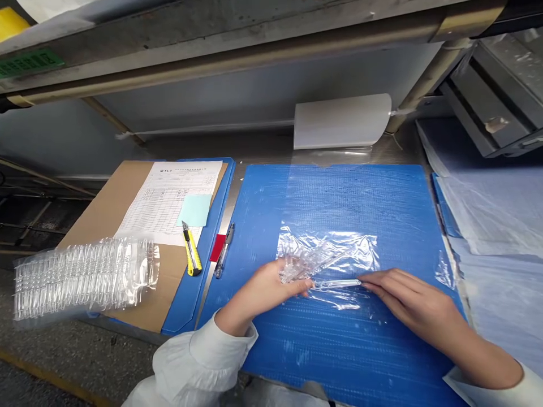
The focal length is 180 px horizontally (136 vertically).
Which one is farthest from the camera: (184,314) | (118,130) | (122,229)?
(118,130)

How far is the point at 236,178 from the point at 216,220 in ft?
0.50

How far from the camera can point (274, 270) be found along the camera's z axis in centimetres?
24.8

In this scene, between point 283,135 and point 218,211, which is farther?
point 283,135

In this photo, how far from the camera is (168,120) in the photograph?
1.675 ft

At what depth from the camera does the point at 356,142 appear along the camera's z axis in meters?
0.40

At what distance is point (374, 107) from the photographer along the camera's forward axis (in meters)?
0.36

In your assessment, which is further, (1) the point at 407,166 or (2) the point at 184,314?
(1) the point at 407,166

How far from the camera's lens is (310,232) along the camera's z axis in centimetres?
35.1

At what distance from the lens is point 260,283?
0.761 feet

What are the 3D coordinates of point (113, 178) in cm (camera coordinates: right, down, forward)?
(-48.1, -10.2, 47.7)

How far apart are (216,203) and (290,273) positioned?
0.807 feet

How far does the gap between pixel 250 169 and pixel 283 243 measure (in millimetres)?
247

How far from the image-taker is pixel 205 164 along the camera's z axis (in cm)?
45.7

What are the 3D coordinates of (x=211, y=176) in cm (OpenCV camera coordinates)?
(-15.1, -9.2, 43.4)

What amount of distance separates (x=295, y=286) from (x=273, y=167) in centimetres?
33.0

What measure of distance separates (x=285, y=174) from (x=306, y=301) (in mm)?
323

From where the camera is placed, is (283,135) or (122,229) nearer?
(122,229)

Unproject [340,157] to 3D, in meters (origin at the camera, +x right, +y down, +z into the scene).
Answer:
(0.150, -0.134, 0.428)

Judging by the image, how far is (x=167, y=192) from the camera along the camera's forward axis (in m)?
0.42

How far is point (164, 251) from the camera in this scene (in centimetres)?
34.0

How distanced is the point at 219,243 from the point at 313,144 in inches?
13.33

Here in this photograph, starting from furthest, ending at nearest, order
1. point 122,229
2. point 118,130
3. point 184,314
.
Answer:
point 118,130, point 122,229, point 184,314
